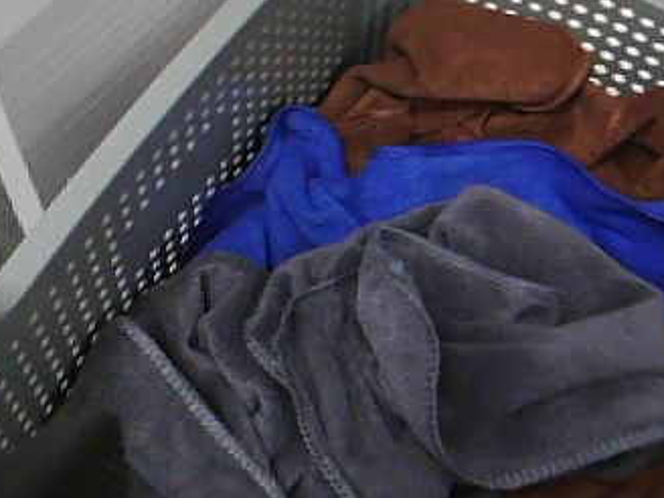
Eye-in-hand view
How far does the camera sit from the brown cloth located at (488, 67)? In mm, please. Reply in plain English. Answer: Measured from the camera, the brown cloth located at (488, 67) is 468 mm away.
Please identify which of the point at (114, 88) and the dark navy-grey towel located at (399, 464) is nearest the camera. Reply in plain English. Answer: Comparing the point at (114, 88) and the dark navy-grey towel located at (399, 464), the smaller distance from the camera belongs to the dark navy-grey towel located at (399, 464).
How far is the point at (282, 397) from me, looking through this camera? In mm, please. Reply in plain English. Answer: Relative to the camera, the point at (282, 397) sits at a depth of 392 mm.
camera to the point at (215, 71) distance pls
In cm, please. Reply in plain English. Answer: The point at (215, 71) is at a depth of 38 cm.
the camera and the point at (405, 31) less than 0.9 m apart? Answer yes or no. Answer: Yes
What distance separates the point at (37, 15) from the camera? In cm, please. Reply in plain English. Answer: The depth of the point at (37, 15) is 46 cm.
